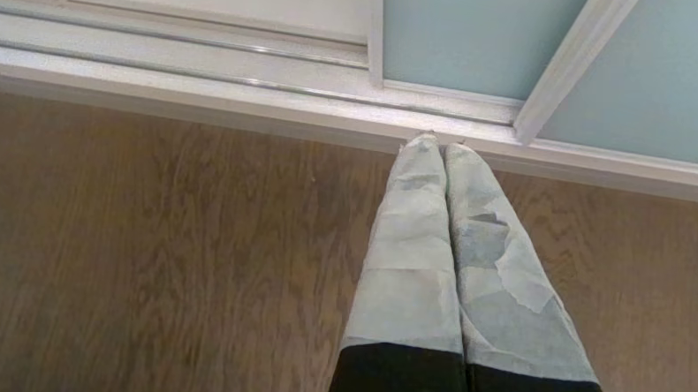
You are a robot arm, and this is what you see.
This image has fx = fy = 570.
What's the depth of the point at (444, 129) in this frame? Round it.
63 cm

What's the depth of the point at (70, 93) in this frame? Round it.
71 cm

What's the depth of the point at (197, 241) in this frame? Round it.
68 cm

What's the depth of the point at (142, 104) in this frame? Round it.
70 cm

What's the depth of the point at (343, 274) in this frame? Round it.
67 cm

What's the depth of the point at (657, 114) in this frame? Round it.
50 cm

